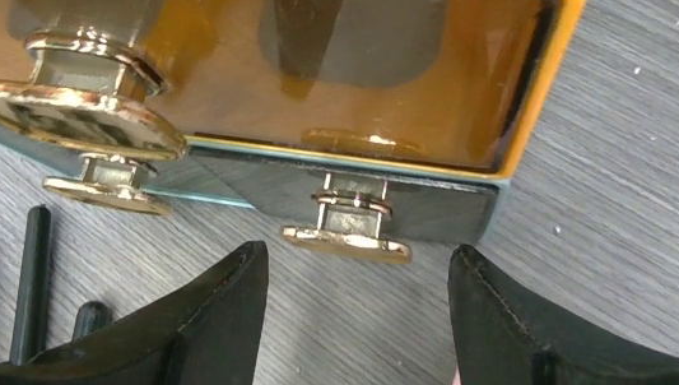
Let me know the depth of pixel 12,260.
It's about 22.5 cm away.
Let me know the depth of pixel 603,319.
It's about 18.1 cm away.
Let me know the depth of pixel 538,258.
It's about 19.0 cm away.
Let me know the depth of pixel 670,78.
It's about 20.0 cm away.
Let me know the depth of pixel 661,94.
It's about 19.9 cm away.
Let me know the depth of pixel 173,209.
It's about 21.9 cm away.
